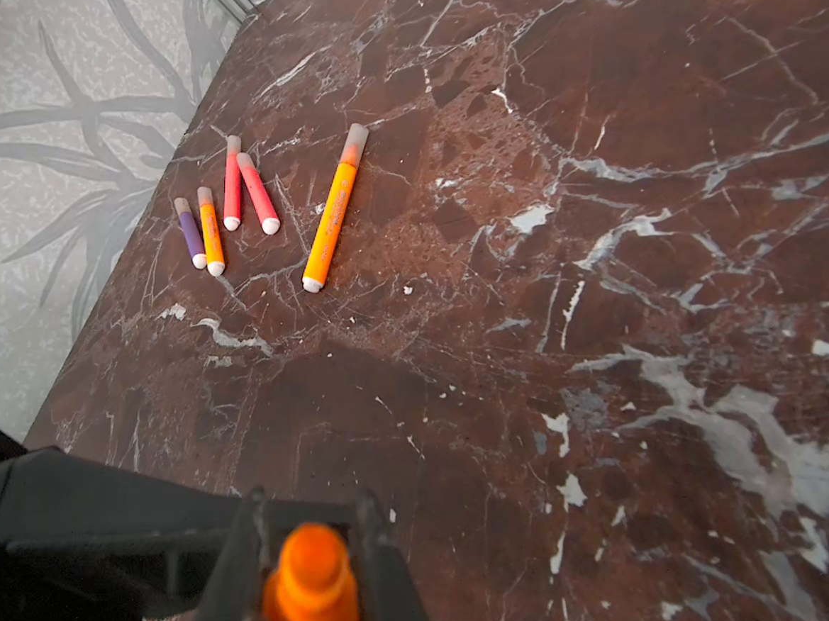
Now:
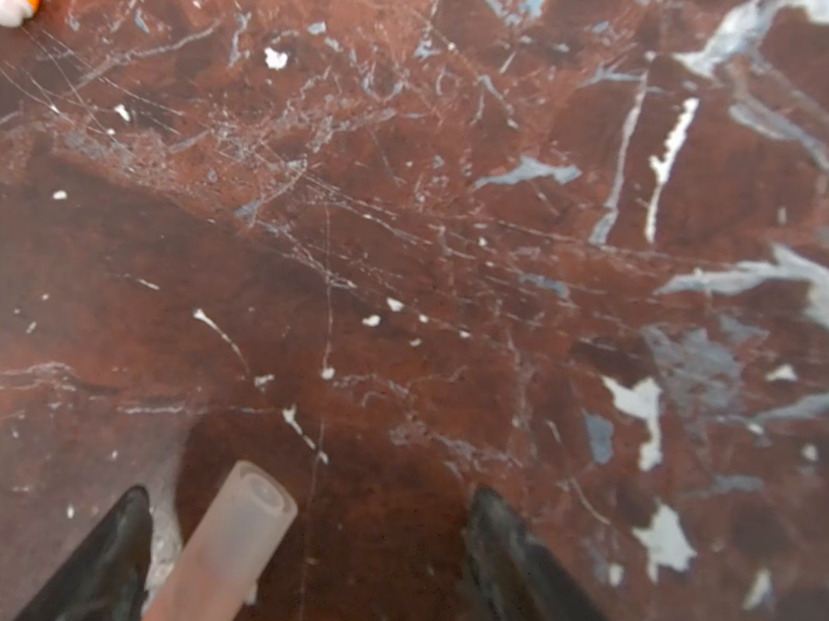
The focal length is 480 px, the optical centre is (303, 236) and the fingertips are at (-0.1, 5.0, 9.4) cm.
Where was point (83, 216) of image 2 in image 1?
[337, 362]
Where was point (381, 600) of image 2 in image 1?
[445, 520]
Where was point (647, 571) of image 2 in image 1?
[563, 506]
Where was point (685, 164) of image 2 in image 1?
[578, 311]
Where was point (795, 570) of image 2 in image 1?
[637, 505]
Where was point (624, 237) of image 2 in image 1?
[551, 348]
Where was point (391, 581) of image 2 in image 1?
[449, 512]
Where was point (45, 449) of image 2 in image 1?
[320, 458]
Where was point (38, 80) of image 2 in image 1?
[324, 311]
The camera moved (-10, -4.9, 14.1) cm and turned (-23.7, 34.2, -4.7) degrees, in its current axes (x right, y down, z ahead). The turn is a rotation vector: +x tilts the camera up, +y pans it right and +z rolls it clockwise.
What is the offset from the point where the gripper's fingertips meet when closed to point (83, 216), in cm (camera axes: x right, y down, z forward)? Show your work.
Match in image 1: (337, 362)
Lens distortion: small, but non-square pixels can throw off triangulation
Estimated depth ≈ 12.2 cm
Right of the camera = (x - centre x) × depth / focal length = (83 - 303) × 12.2 / 480 = -5.6 cm
Down from the camera = (y - centre y) × depth / focal length = (216 - 236) × 12.2 / 480 = -0.5 cm
Offset = (right, down, depth) - fingertips = (-5.6, -0.5, 12.2) - (-0.1, 5.0, 9.4) = (-5.5, -5.5, 2.8) cm
If I closed now, would that point be between the fingertips? no
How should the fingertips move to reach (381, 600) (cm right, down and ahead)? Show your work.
Match in image 1: (445, 520)
Lens distortion: small
Corrected for the turn = (445, 520) rotated by (23.7, -34.2, 4.7) degrees = (133, 290)
Shift in y = 290 - 600 = -310 px
Pixels from centre = 290 - 236 = 54 px
Depth = (focal length × move down - pixels from centre × move ahead) / shift = (480 × (-4.9) - 54 × 14.1) / (-310) = (-2352 - 761.4) / (-310) = -3113.4 / (-310) = 10.0 cm
Right of the camera ≈ 1.6 cm
Down from the camera ≈ 7.1 cm
Offset = (right, down, depth) - fingertips = (1.6, 7.1, 10.0) - (-0.1, 5.0, 9.4) = (1.7, 2.1, 0.6) cm
If I closed now, would that point be between the fingertips? no
